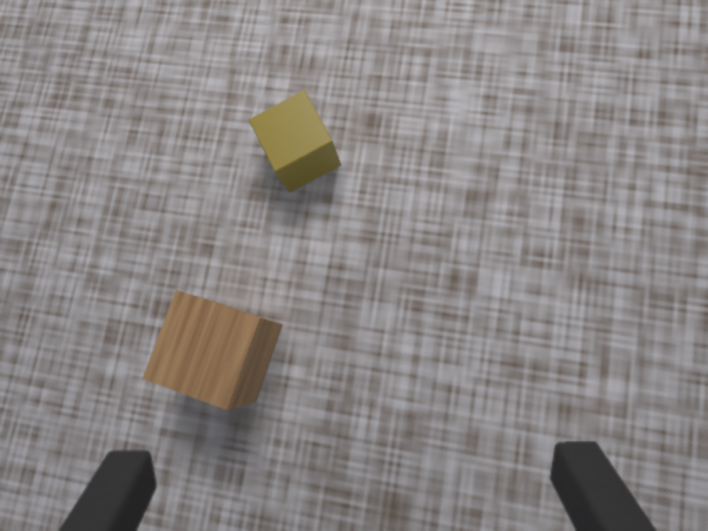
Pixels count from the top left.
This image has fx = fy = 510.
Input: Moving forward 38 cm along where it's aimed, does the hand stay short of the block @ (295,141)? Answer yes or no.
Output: no
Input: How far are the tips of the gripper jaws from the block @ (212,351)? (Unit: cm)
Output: 14.7
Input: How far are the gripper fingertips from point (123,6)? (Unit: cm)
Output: 33.0
